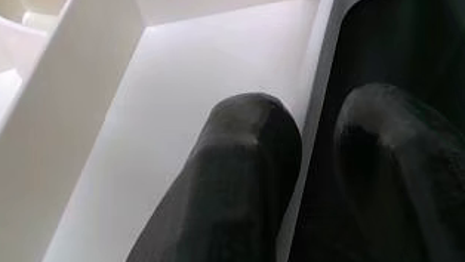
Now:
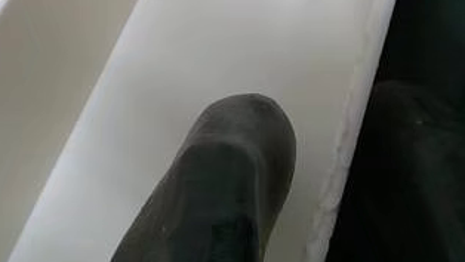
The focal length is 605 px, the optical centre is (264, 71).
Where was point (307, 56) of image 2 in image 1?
hidden
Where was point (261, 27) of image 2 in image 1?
hidden
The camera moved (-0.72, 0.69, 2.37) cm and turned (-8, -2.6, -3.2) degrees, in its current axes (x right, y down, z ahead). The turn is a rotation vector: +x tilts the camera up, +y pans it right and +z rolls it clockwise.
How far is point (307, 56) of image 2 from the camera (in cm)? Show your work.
Same point in image 1: hidden, so can't triangulate
Estimated depth ≈ 13.2 cm
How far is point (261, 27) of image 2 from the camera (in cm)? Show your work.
Same point in image 1: hidden, so can't triangulate
Estimated depth ≈ 14.2 cm
